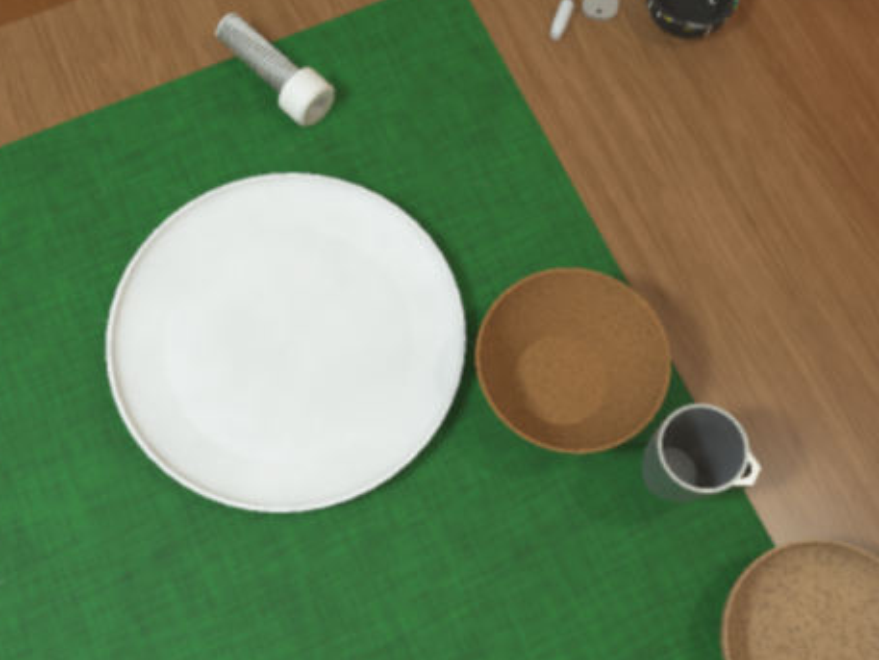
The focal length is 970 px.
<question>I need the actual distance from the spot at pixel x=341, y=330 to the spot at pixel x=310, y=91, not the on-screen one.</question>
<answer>roughly 15 cm</answer>
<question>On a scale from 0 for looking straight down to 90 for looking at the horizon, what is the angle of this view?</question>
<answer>roughly 20 deg</answer>
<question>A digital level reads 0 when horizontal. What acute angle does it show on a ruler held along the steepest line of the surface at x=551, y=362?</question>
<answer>roughly 0 deg</answer>
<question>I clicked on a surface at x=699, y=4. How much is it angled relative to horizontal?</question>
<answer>roughly 0 deg</answer>
